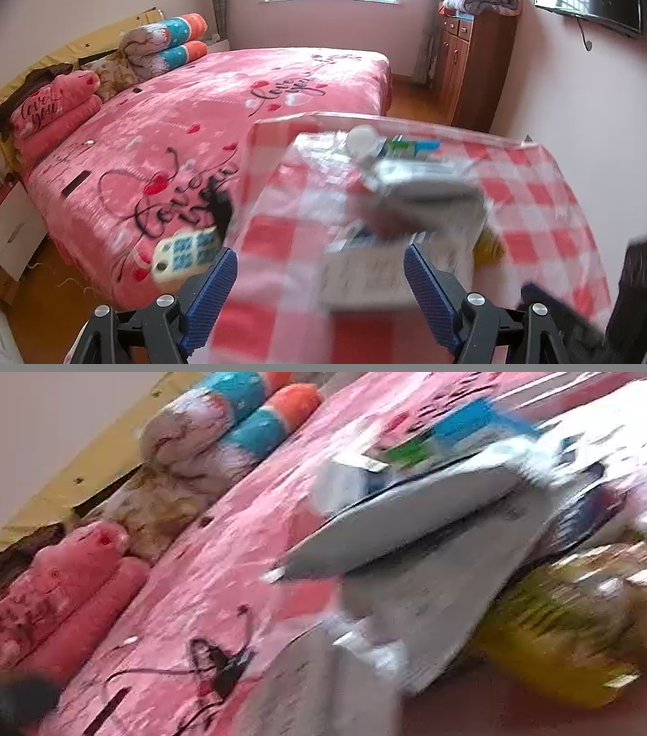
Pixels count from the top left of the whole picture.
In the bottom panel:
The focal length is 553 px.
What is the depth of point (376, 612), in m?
0.206
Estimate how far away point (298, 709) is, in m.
0.167
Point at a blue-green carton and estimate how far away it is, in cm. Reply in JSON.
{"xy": [458, 431], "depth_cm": 26.6}
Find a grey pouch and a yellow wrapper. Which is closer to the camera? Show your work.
Grey pouch: pixel (413, 511), depth ~ 21.2 cm
Yellow wrapper: pixel (592, 623), depth ~ 15.9 cm
Compare the depths: 15.9 < 21.2
Closer: yellow wrapper
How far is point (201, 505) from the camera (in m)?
1.982
